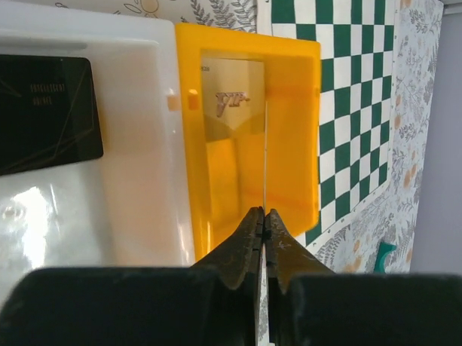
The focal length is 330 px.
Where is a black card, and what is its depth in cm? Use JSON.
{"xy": [15, 117], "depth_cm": 14.6}
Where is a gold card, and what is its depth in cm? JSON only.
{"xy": [233, 102], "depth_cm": 22.7}
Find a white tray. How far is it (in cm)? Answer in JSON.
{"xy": [135, 178], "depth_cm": 17.6}
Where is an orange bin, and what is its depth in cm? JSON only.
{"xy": [301, 139], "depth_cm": 24.9}
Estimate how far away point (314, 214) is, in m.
0.268
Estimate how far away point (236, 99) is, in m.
0.228
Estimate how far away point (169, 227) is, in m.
0.166
